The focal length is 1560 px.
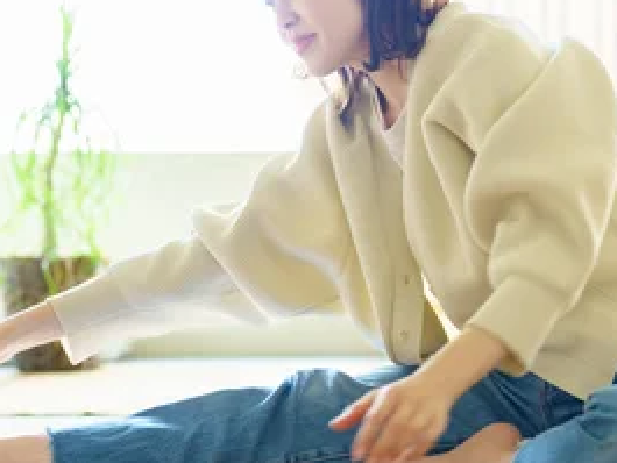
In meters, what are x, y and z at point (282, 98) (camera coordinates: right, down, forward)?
(-0.08, -0.41, 4.79)

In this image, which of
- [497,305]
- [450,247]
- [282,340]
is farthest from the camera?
[282,340]

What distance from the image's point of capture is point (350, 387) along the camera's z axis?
1.80 meters

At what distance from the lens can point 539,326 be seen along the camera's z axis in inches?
53.5

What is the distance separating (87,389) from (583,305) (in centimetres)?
200

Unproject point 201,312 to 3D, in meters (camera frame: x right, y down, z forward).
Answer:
(-0.13, 0.10, 1.89)

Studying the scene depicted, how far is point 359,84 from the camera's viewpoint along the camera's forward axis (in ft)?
5.99

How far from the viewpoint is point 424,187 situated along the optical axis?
1.70 m

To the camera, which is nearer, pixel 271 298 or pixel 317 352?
pixel 271 298

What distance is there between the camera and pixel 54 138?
4.15 meters

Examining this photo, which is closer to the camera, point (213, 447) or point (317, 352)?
point (213, 447)

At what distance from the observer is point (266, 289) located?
185 centimetres

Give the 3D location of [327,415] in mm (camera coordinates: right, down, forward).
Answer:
(22, 209, 1788)

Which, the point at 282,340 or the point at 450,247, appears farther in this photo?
the point at 282,340

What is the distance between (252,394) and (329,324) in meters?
2.71

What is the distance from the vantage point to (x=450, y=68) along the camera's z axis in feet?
5.45

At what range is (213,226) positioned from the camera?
1.84 m

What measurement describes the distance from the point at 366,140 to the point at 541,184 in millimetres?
391

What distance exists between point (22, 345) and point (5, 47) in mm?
3149

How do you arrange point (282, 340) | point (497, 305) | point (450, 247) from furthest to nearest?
1. point (282, 340)
2. point (450, 247)
3. point (497, 305)

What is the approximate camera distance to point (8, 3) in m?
4.76

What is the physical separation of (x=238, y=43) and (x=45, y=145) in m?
0.78

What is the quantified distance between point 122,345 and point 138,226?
0.39 metres
